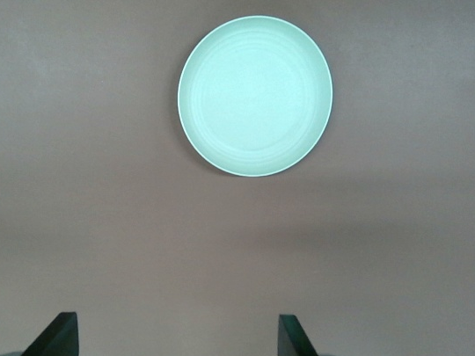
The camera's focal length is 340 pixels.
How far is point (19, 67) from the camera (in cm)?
49.7
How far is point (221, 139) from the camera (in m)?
0.517
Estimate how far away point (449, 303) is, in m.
0.586
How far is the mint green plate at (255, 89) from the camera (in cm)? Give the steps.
Physical size ≈ 22.6 cm
Opposite edges: (255, 16), (255, 176)
Size in the image = 176 - 16 = 160 px
Distance = focal length × physical size / size in the image = 340 × 22.6 / 160 = 48.0 cm
